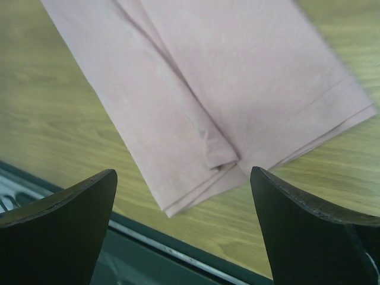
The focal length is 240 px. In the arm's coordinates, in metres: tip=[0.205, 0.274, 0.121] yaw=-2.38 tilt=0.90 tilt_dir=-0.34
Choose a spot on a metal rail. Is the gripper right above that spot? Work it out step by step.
Metal rail: at (178, 253)
Going straight down, the gripper lands at: (234, 155)
Error right in the picture ≈ -0.075 m
Error up in the picture ≈ -0.128 m
Picture right, in the arm's axes = (cos(yaw), sin(yaw)) = (cos(-2.38), sin(-2.38)) = (-0.724, -0.690)
Picture up, in the arm's axes = (-sin(yaw), cos(yaw)) = (0.690, -0.724)
Move = error right * picture right + error up * picture up = -0.075 * (-0.724, -0.690) + (-0.128) * (0.690, -0.724) = (-0.034, 0.144) m
New position = tip + move = (0.205, 0.274) + (-0.034, 0.144) = (0.171, 0.418) m
Length of the move = sqrt((-0.034)^2 + 0.144^2) = 0.148 m
Lined up (within 0.02 m)? 0.148 >= 0.02, so no
